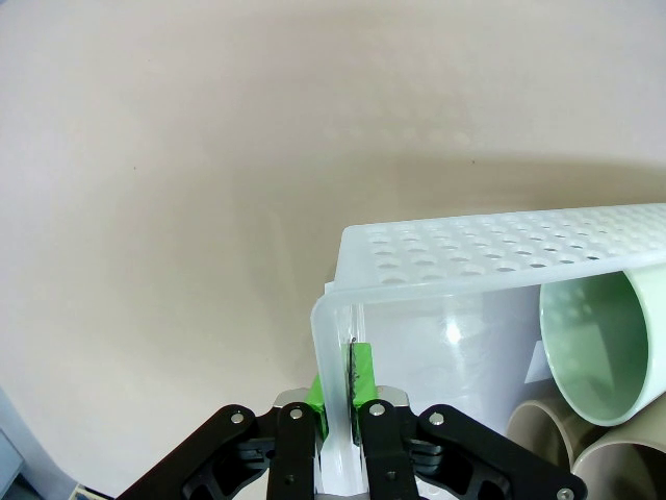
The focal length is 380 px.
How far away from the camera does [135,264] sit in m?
0.219

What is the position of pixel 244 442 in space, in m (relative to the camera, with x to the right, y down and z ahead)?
(-0.026, 0.054, 0.098)

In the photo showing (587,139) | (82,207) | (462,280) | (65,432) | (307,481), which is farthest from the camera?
(65,432)

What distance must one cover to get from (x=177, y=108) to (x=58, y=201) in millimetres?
115

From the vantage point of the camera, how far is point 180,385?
261 mm

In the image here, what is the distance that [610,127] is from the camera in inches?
6.14

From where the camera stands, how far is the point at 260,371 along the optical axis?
0.244 metres

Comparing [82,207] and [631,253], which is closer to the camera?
[631,253]

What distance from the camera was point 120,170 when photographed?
194 mm

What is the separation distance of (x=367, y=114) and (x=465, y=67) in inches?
2.09

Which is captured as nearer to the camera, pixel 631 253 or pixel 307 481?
pixel 307 481

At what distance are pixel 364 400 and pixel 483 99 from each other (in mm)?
144

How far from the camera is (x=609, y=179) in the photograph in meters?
0.167

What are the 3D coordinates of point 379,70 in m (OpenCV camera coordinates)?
(0.022, -0.087, 0.161)

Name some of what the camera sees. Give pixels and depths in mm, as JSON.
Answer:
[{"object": "mint green cup", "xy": [604, 344], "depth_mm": 175}, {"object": "basket", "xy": [500, 245], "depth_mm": 123}, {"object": "thin white wall", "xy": [335, 385], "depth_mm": 115}]

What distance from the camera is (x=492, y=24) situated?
0.145 metres

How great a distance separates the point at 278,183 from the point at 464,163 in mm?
95

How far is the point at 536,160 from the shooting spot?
0.170 metres
